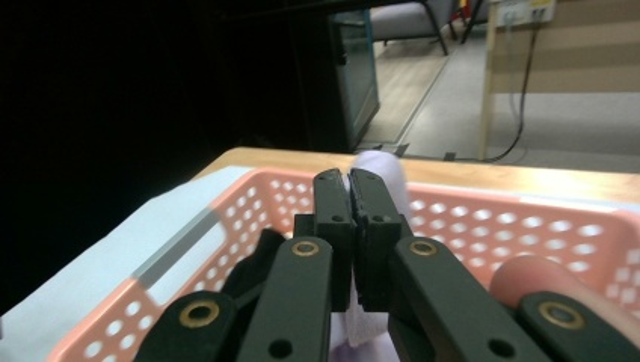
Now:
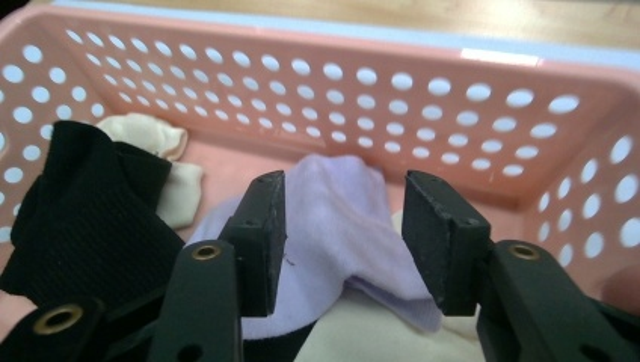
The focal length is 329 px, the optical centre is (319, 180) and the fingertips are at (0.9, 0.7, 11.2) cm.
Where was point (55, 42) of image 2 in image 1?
[262, 187]
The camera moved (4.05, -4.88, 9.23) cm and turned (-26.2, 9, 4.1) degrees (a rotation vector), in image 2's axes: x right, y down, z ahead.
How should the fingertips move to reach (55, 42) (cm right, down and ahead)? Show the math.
Match in image 1: (262, 187)
Lens distortion: small
Corrected for the turn = (262, 187) rotated by (26.2, -9, -4.1) degrees = (192, 30)
Parallax in x = 192 - 55 = 137 px
Pixels from centre = 192 - 319 = -127 px
Depth = (focal length * move right - pixels from centre * move ahead) / parallax = (329 * 4.05 - (-127) * 9.23) / 137 = (1332.45 - (-1172.21)) / 137 = 2504.66 / 137 = 18.3 cm
Right of the camera ~ -14.9 cm
Down from the camera ~ -7.7 cm
Offset = (right, down, depth) - fingertips = (-14.9, -7.7, 18.3) - (0.9, 0.7, 11.2) = (-15.8, -8.4, 7.1) cm
Between the fingers? no
